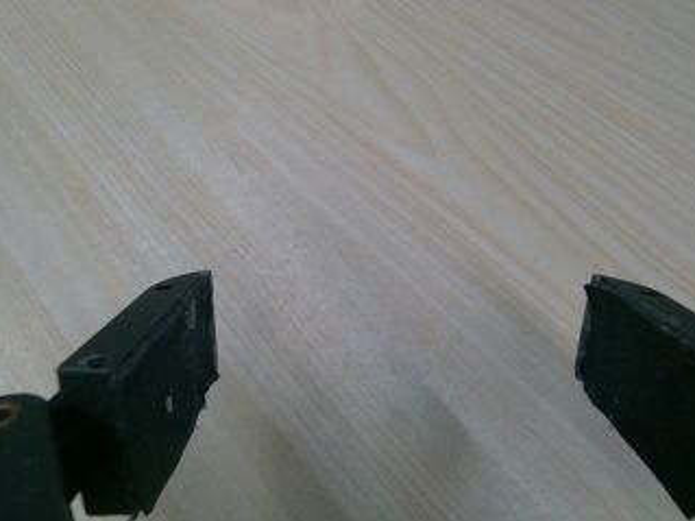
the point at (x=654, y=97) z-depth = 20.9 cm.
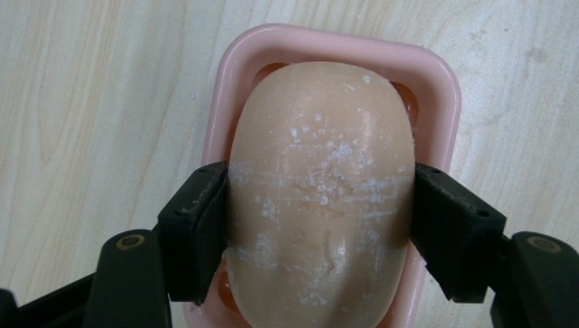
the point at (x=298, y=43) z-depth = 10.7 cm.
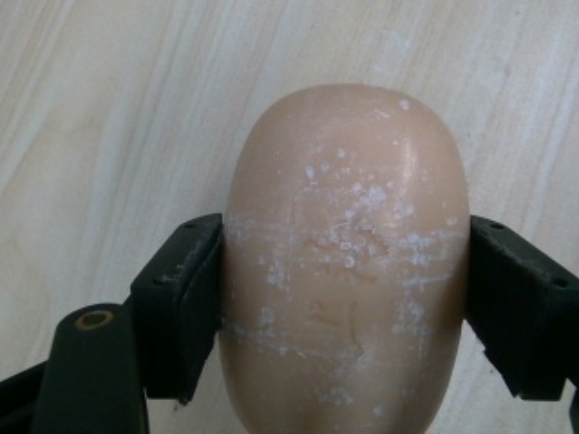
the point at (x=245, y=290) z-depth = 7.8 cm.
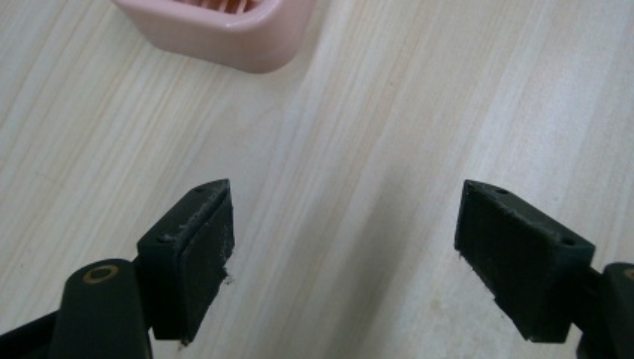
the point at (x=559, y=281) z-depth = 6.6 cm.
